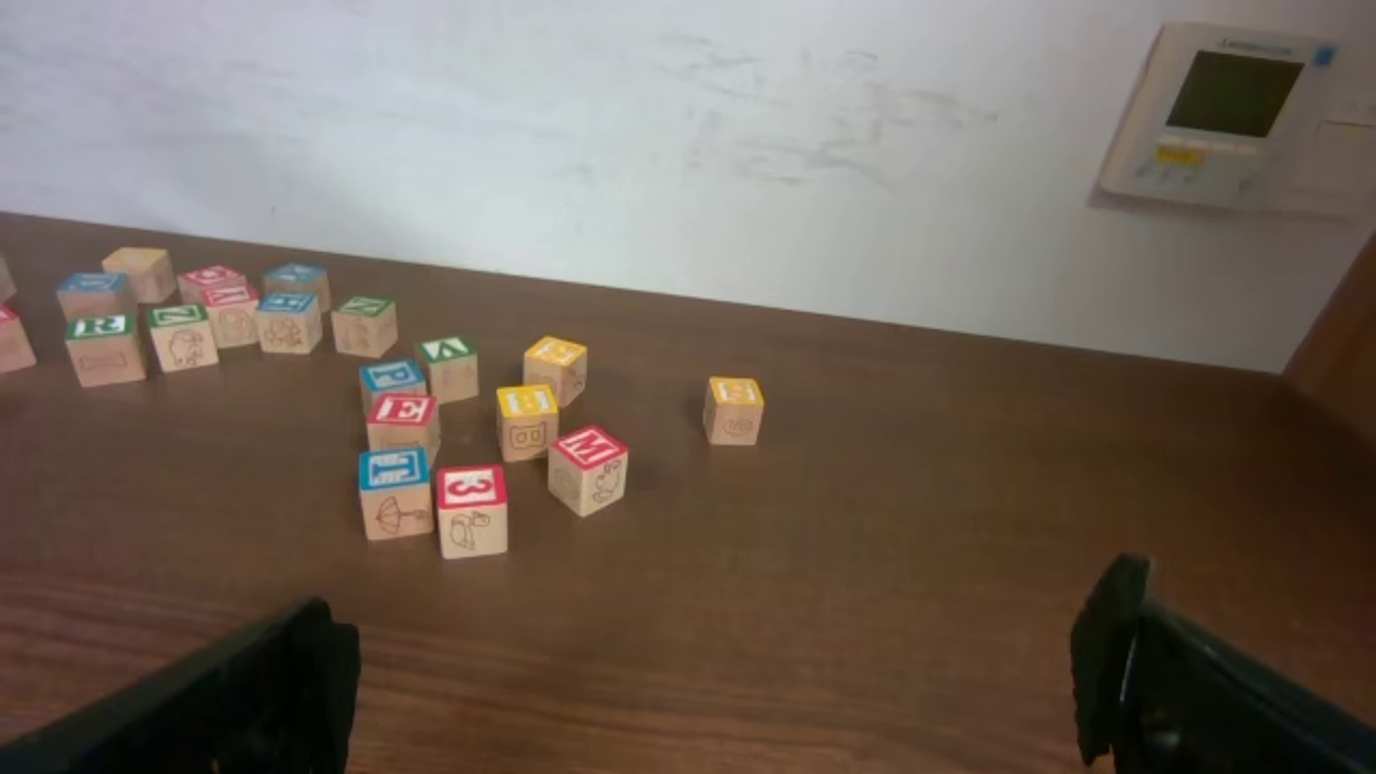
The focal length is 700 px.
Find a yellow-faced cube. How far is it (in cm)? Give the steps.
Position in the image: (734, 411)
Edges: (734, 379), (734, 443)
Size in pixels = 443 − 379 = 64 px
Real size ≈ 4.0 cm
Depth = focal length × real size / size in pixels = 700 × 4.0 / 64 = 43.8 cm
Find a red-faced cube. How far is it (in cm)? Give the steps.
Position in the image: (403, 420)
Edges: (368, 425), (439, 429)
Size in pixels = √((439 − 368)² + (429 − 425)²) = 71 px
Real size ≈ 3.5 cm
Depth = focal length × real size / size in pixels = 700 × 3.5 / 71 = 34.5 cm
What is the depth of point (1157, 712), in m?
0.077
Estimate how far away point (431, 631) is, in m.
0.291
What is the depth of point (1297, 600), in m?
0.375
